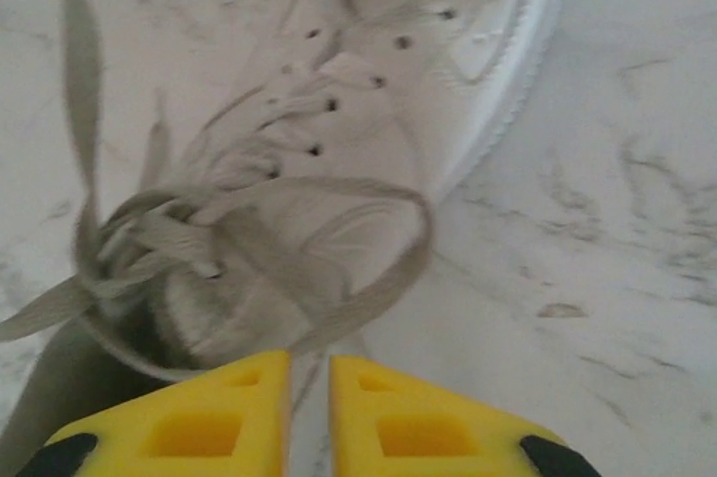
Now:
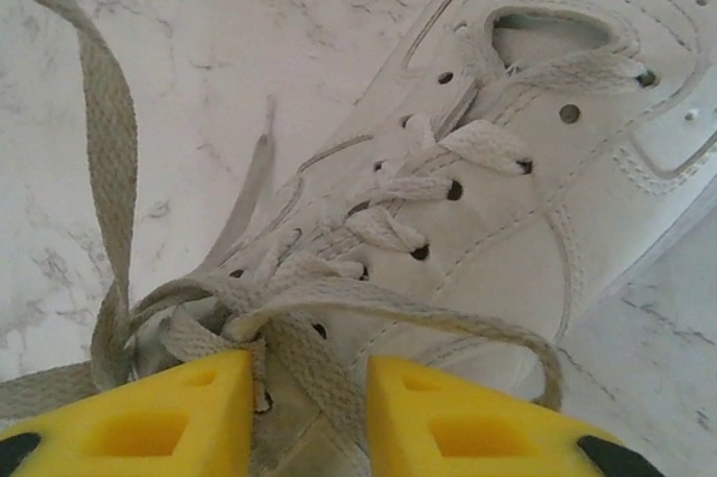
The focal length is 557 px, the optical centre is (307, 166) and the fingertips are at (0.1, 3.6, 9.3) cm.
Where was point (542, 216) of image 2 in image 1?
[395, 117]
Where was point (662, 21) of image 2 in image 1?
out of view
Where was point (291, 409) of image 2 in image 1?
[239, 272]
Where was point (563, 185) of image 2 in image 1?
[406, 94]
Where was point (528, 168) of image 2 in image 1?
[381, 83]
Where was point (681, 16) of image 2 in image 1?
out of view
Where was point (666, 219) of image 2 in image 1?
[479, 118]
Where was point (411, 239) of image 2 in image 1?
[308, 140]
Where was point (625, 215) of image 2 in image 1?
[450, 114]
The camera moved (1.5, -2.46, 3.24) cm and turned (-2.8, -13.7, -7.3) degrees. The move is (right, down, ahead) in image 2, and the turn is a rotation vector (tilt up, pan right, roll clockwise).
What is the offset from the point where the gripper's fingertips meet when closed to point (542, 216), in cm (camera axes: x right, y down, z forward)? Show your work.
Same point in image 1: (395, 117)
Lens distortion: small
With the camera's turn undone = (395, 117) rotated by (2.8, 13.7, 7.3) degrees = (548, 106)
Disparity in y = 106 − 216 = -110 px
Pixels from centre = 106 − 166 = -60 px
Depth = (focal length × move down − pixels from centre × move ahead) / disparity = (557 × (-2.46) − (-60) × 3.24) / (-110) = (-1370.22 − (-194.4)) / (-110) = -1175.82 / (-110) = 10.7 cm
Right of the camera = (x − centre x) × depth / focal length = (542 − 307) × 10.7 / 557 = 4.5 cm
Down from the camera = (y − centre y) × depth / focal length = (216 − 166) × 10.7 / 557 = 1.0 cm
Offset = (right, down, depth) − fingertips = (4.5, 1.0, 10.7) − (0.1, 3.6, 9.3) = (4.4, -2.6, 1.4) cm
Between the fingers? no
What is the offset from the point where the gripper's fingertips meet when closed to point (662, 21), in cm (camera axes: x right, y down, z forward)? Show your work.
Same point in image 1: out of view, so can't triangulate
Depth ≈ 10.3 cm
Right of the camera = (x − centre x) × depth / focal length = (662 − 307) × 10.3 / 557 = 6.6 cm
Down from the camera = (y − centre y) × depth / focal length = (21 − 166) × 10.3 / 557 = -2.7 cm
Offset = (right, down, depth) − fingertips = (6.6, -2.7, 10.3) − (0.1, 3.6, 9.3) = (6.5, -6.3, 1.0) cm
Between the fingers? no
